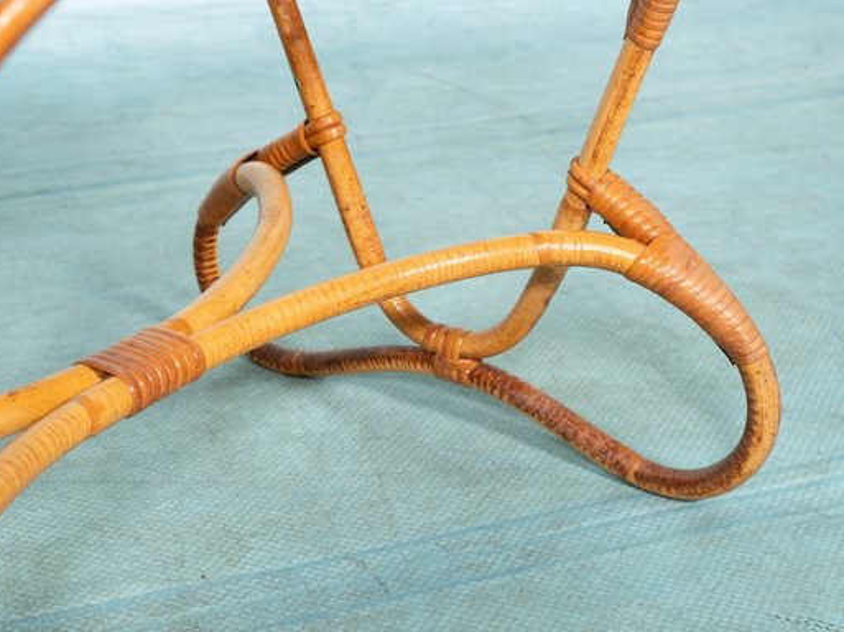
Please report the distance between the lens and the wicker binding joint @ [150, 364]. 1315 millimetres
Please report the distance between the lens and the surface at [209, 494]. 1559 millimetres
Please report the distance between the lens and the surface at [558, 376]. 1738 millimetres
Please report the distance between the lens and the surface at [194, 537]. 1505 millimetres
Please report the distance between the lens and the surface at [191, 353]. 1329 millimetres
